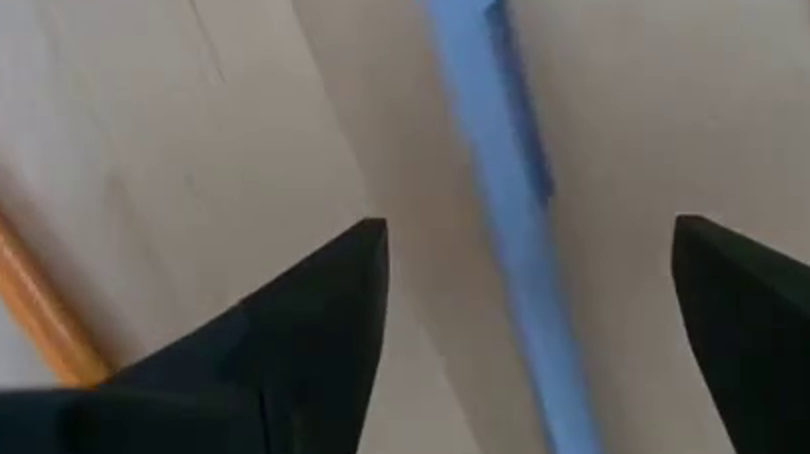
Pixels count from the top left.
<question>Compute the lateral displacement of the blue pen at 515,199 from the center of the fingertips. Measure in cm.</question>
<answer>Left 0.5 centimeters.</answer>
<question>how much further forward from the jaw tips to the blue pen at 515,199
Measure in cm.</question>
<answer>1.5 centimeters.</answer>
